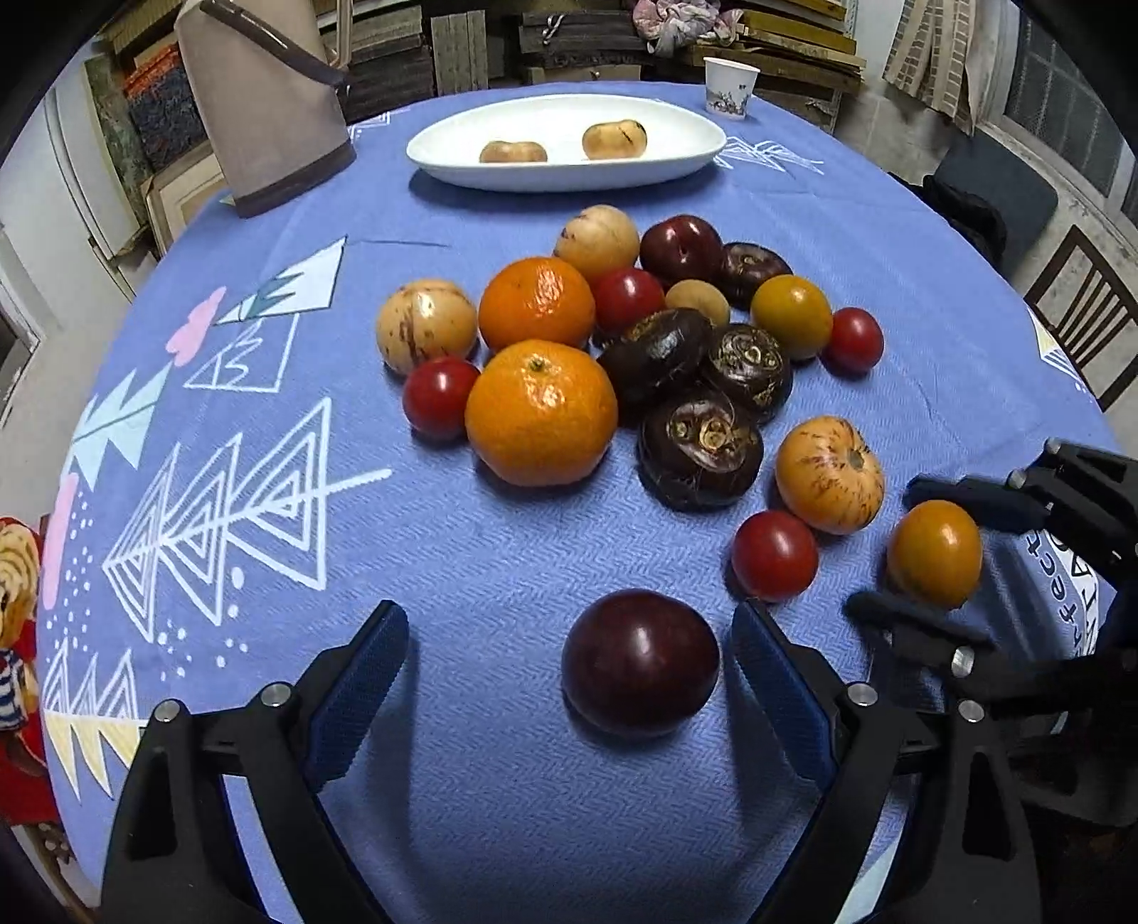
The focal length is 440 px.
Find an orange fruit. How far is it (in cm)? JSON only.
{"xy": [543, 402], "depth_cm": 12.2}
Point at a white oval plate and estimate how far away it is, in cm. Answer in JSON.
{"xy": [685, 142], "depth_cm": 28.8}
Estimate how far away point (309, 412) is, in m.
0.172
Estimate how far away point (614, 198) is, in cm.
24.8
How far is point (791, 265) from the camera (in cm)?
21.4
